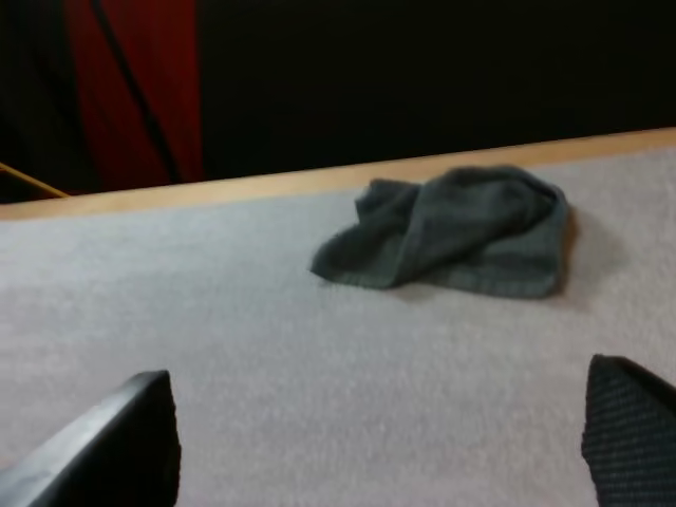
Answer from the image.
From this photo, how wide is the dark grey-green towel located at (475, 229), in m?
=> around 0.189 m
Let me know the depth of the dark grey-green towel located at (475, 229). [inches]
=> around 23.4 in
